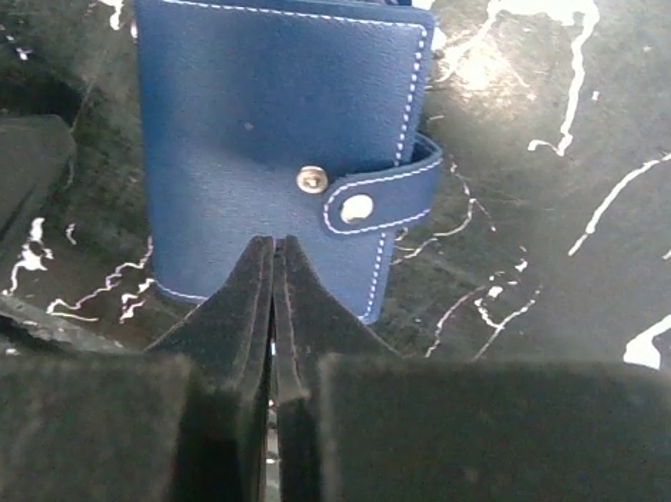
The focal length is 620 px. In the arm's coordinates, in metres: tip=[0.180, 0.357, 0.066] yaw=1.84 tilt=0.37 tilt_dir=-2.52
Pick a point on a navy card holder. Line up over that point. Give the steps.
Navy card holder: pixel (286, 57)
Where the gripper would land: (266, 177)
Gap right in the image: about 0.005 m
Gap up in the image: about 0.036 m
Image right, in the arm's axes = (cos(yaw), sin(yaw)) = (cos(1.84), sin(1.84)) = (-0.266, 0.964)
Image up, in the arm's axes = (-sin(yaw), cos(yaw)) = (-0.964, -0.266)
Move = gap right * image right + gap up * image up = 0.005 * (-0.266, 0.964) + 0.036 * (-0.964, -0.266) = (-0.036, -0.005) m
Target = tip + move = (0.180, 0.357) + (-0.036, -0.005) = (0.144, 0.352) m
Distance to move = sqrt((-0.036)^2 + (-0.005)^2) = 0.036 m
Lined up before moving (within 0.02 m)? 0.036 >= 0.02, so no
